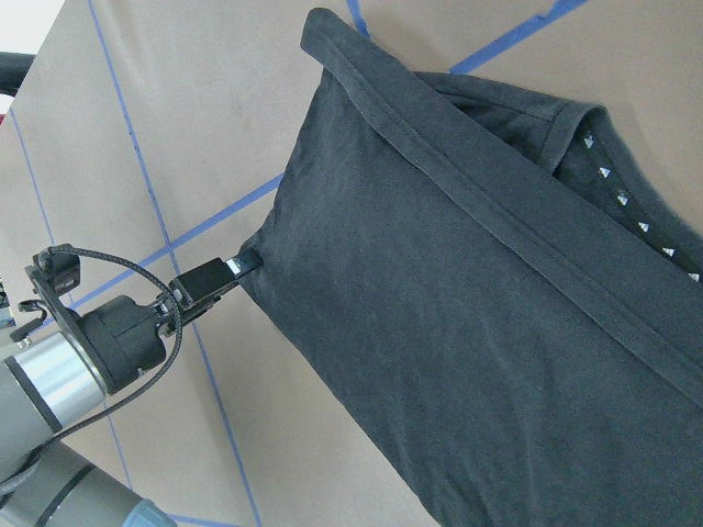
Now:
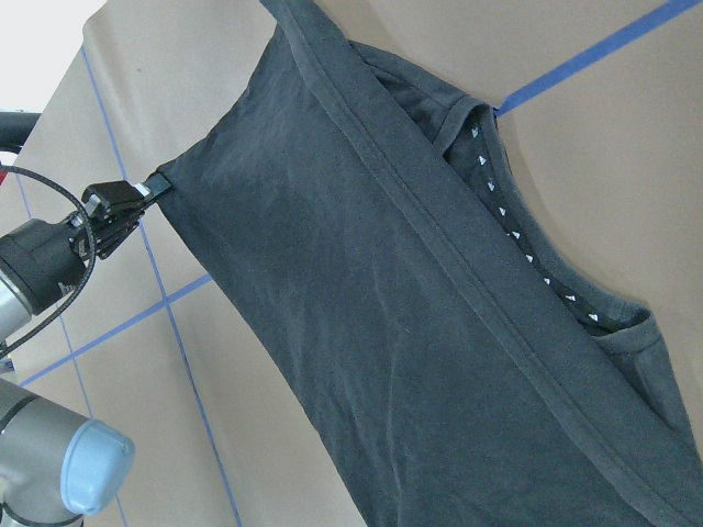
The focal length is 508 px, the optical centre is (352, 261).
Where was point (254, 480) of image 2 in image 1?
[260, 430]
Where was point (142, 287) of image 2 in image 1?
[144, 232]
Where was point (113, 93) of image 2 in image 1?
[114, 23]
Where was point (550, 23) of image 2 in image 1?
out of view
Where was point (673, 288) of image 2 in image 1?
out of view
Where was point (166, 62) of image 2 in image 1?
out of view
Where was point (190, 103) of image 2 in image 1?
[196, 30]
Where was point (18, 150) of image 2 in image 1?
[14, 93]
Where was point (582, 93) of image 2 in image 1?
out of view
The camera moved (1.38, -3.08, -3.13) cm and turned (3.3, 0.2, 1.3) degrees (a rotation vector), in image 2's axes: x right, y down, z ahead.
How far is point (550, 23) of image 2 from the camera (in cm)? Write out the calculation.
Same point in image 1: out of view, so can't triangulate
Depth by eye ≈ 33.0 cm
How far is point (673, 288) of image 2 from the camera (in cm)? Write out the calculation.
Same point in image 1: out of view, so can't triangulate
Depth by eye ≈ 31.0 cm
